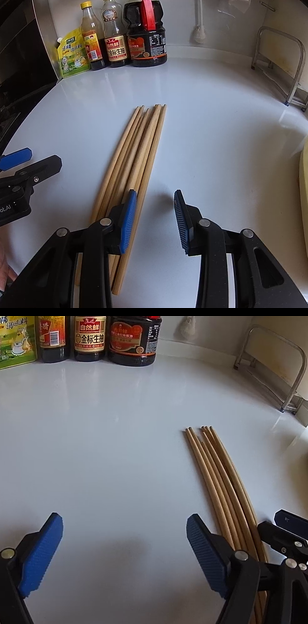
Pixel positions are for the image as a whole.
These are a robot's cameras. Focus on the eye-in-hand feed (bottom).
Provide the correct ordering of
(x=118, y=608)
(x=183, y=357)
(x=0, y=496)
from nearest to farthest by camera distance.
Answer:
(x=118, y=608) → (x=0, y=496) → (x=183, y=357)

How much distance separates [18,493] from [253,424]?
352 mm

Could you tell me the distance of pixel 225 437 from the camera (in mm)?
251

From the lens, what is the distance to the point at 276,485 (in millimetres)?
217

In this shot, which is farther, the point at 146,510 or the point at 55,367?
the point at 55,367

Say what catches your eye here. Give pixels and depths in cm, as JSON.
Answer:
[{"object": "yellow seasoning pouch", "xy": [10, 334], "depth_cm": 23.6}, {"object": "chopsticks", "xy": [219, 480], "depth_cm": 19.4}]

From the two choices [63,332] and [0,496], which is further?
[63,332]

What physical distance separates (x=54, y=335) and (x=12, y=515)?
0.329 meters

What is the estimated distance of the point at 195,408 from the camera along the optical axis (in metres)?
0.279

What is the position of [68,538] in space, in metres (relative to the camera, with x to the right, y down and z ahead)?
(-0.064, 0.053, 0.129)

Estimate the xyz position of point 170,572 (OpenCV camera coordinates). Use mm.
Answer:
(15, 78, 131)

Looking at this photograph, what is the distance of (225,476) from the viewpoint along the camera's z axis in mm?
195

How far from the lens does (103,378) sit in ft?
0.936

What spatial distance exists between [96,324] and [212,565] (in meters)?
0.384

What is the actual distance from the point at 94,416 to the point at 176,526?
0.521 ft

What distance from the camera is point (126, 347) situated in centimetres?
30.4

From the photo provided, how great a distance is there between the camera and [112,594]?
0.112m

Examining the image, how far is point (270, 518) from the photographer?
18.2cm
